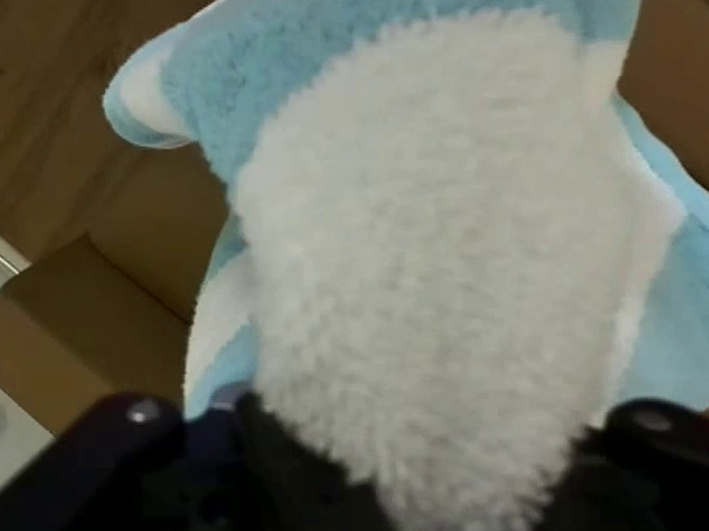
- What depth would a depth sensor at the camera report for the point at x=69, y=11 in inches? A rough figure will do.
- 62in.
- Is the point at x=34, y=88 or is the point at x=528, y=242 the farther one from the camera?
- The point at x=34, y=88.
- Which one's further back, the point at x=461, y=111 or the point at x=688, y=84?
- The point at x=688, y=84.
- If I'm looking through this camera, how far away is the bunched towel at x=442, y=222 in inches? A rough figure will do.
- 5in.
- What's the range from the camera to the point at x=75, y=161 in inches? A rough figure will do.
- 65in.
- Report the point-to-point distance between the point at x=69, y=11 and the bunched towel at x=442, y=222. Answer in inches. A rough figure will do.
- 64in.
- Let me know the depth of the point at x=578, y=193. Answer in inches. A rough figure will do.
- 5in.
